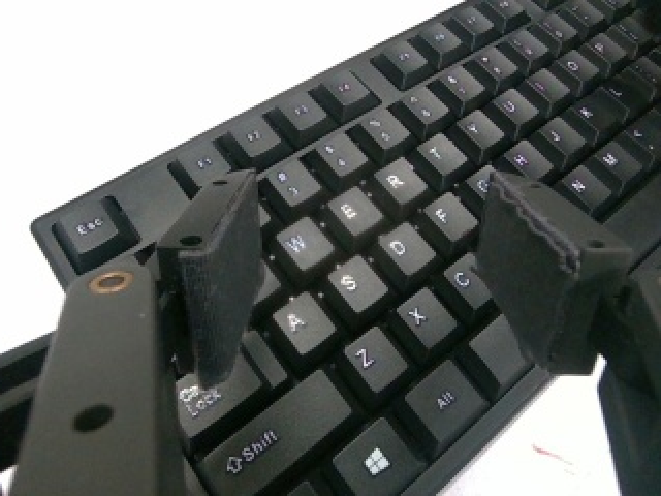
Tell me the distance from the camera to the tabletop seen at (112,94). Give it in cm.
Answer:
17.5 cm
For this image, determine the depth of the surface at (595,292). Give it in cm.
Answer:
7.1 cm
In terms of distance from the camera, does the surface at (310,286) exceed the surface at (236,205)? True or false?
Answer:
true
